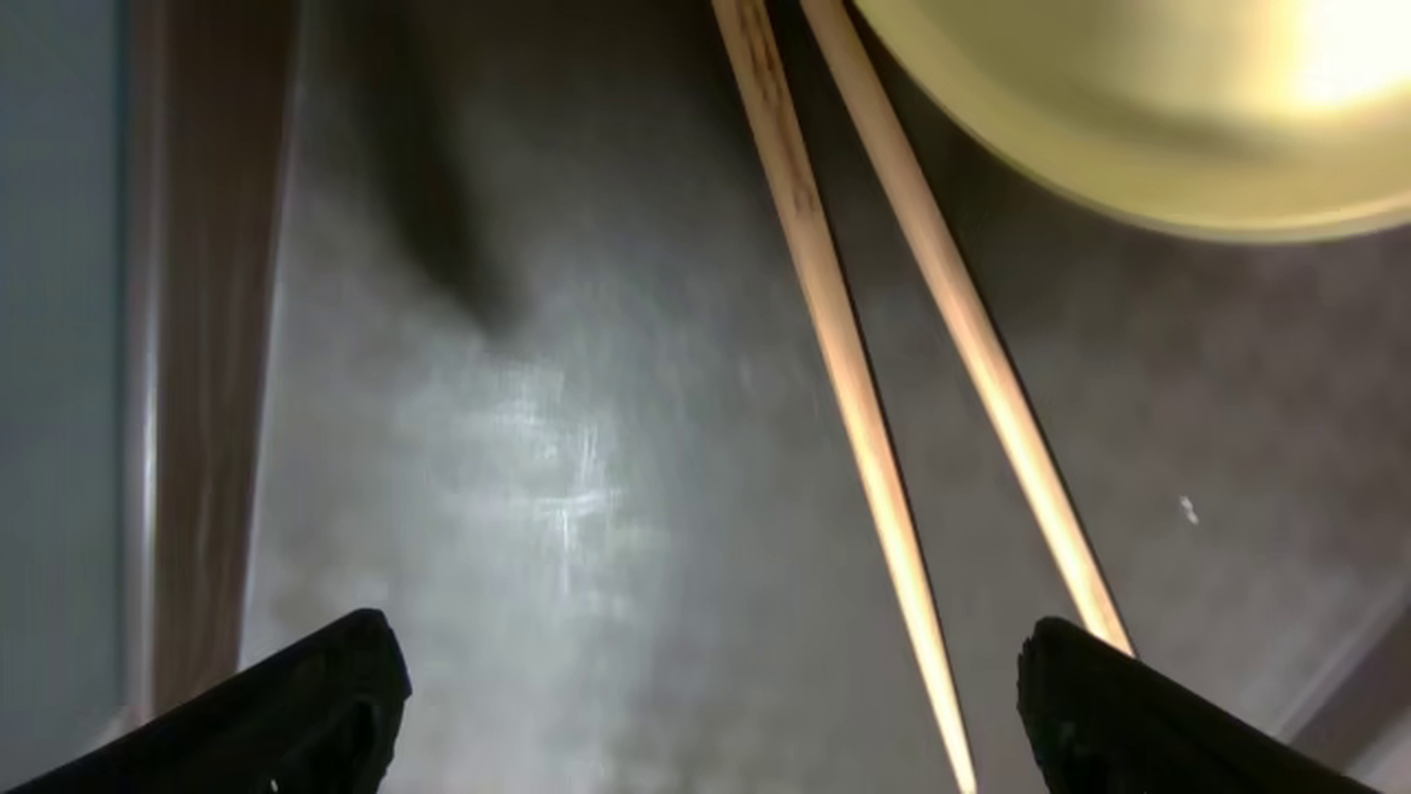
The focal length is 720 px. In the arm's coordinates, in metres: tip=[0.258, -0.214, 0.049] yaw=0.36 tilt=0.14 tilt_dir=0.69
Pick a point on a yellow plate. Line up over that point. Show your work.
Yellow plate: at (1207, 113)
Going straight down, the gripper lands at: (671, 450)
Offset right in the picture ≈ 0.097 m
Offset up in the picture ≈ 0.066 m
Picture right, in the arm's axes = (cos(yaw), sin(yaw)) = (cos(0.36), sin(0.36)) = (0.936, 0.352)
Picture up, in the arm's axes = (-sin(yaw), cos(yaw)) = (-0.352, 0.936)
Move = offset right · picture right + offset up · picture up = 0.097 · (0.936, 0.352) + 0.066 · (-0.352, 0.936) = (0.068, 0.096) m
Target = tip + move = (0.258, -0.214) + (0.068, 0.096) = (0.326, -0.118) m
Length of the move = √(0.068² + 0.096²) = 0.118 m
Lined up before moving (within 0.02 m)? 0.118 ≥ 0.02, so no
